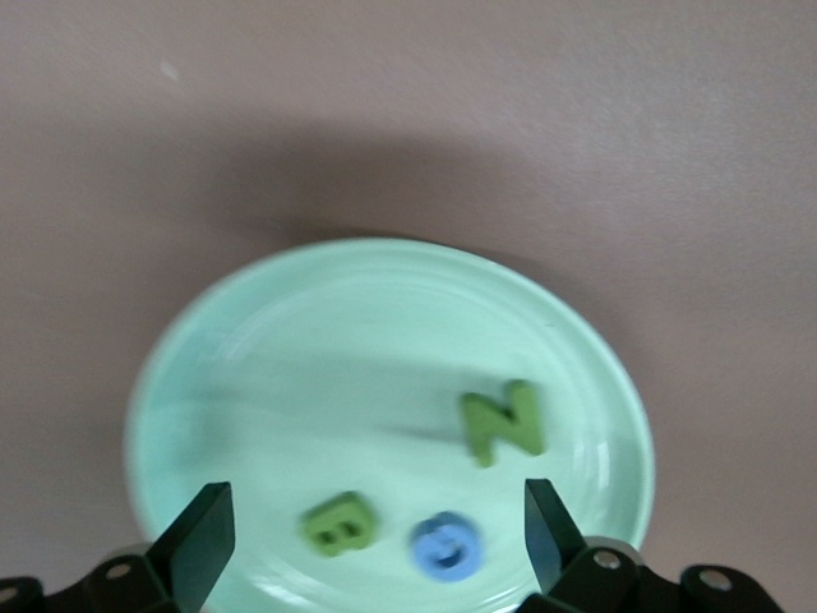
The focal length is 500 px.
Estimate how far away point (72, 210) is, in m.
0.190
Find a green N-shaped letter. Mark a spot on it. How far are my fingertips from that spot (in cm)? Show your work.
Where the fingertips would meet: pixel (378, 488), depth ~ 16.4 cm
Green N-shaped letter: pixel (489, 422), depth ~ 19.4 cm
Ahead = object depth - fingertip depth = 19.4 - 16.4 = 3.0 cm
Right of the fingertips ~ 4.1 cm
Down from the fingertips ~ -1.5 cm
Distance = sqrt(ahead**2 + right**2 + down**2) = sqrt(3.0**2 + 4.1**2 + (-1.5)**2) = 5.3 cm
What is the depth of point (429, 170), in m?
0.176
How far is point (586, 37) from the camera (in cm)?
16.1
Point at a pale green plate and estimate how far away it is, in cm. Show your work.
Location: (308, 383)
Opposite edges: (128, 425), (647, 425)
Apparent size = 647 - 128 = 519 px
Actual size ~ 18.8 cm
Distance = focal length * actual size / apparent size = 500 * 18.8 / 519 = 18.1 cm
